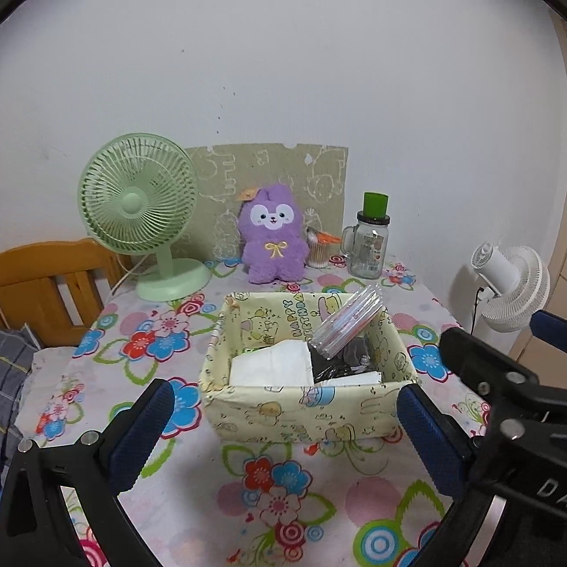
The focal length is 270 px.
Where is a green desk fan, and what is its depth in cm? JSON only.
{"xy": [138, 201], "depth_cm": 34.5}
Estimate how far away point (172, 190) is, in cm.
36.7
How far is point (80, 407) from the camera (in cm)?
27.0
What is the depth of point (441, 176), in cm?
59.2
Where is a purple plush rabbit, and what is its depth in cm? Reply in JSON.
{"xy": [273, 240], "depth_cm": 52.4}
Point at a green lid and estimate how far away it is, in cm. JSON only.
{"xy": [376, 205], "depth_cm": 49.5}
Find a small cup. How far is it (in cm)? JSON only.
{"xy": [319, 251], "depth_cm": 59.3}
